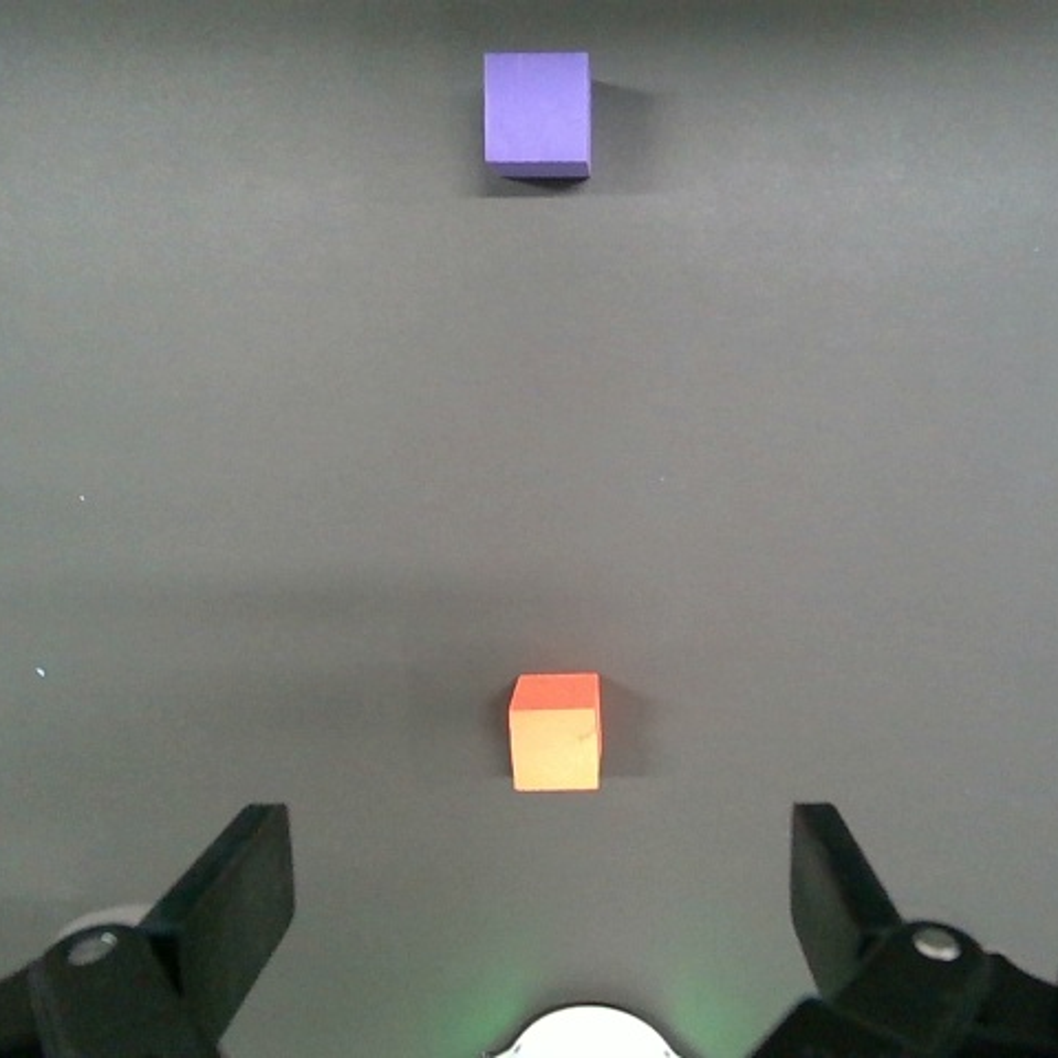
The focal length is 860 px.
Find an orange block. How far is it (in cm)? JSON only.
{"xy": [554, 717], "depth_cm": 58.5}
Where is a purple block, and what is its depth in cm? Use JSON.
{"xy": [538, 89], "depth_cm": 49.5}
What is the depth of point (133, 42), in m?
0.55
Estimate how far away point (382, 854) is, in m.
0.68
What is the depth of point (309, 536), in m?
0.62
